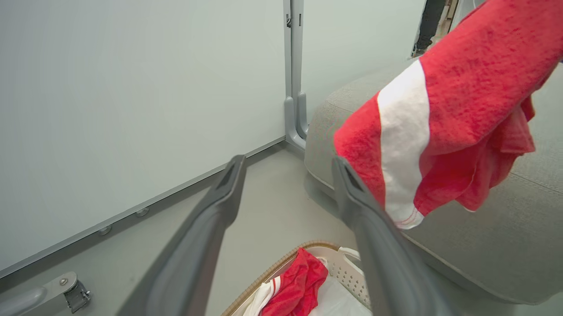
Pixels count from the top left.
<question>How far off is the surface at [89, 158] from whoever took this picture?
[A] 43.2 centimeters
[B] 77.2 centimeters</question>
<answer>[A] 43.2 centimeters</answer>
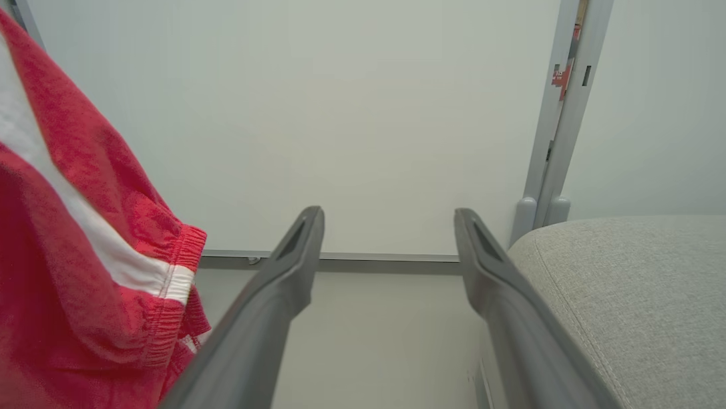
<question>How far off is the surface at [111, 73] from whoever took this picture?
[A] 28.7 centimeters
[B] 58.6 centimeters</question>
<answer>[B] 58.6 centimeters</answer>
